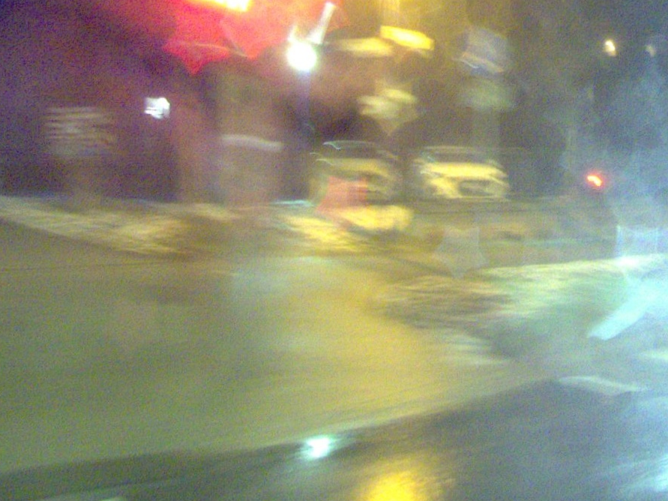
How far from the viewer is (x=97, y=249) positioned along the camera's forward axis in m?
11.2

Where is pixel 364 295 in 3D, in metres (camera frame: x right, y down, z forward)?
(0.37, 0.50, 8.65)

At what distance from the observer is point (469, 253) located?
12.5 metres

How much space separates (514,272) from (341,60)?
3254cm

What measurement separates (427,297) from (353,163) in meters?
8.26

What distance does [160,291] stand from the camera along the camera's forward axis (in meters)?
8.41

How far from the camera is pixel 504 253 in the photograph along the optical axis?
12428 mm

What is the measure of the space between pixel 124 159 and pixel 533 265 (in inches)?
336

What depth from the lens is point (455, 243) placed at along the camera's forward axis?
548 inches

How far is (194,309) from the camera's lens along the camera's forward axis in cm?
767

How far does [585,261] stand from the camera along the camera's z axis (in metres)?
11.1

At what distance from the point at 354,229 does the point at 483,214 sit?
263 cm

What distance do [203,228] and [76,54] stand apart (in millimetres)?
6364

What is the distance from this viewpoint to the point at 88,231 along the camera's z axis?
496 inches

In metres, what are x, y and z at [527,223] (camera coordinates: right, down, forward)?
(3.86, -0.52, 14.59)

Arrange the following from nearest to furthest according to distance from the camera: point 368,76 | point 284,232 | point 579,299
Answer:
point 579,299 < point 284,232 < point 368,76

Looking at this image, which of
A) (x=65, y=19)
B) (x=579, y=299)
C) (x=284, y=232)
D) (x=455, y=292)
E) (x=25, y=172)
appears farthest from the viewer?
(x=25, y=172)

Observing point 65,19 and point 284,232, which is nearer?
point 284,232

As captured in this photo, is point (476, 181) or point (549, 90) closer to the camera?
point (476, 181)

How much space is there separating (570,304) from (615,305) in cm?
58

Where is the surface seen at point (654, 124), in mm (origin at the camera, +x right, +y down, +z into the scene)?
(16206, -6062, 36442)

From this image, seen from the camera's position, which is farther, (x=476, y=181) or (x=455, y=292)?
(x=476, y=181)

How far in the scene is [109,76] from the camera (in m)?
17.7
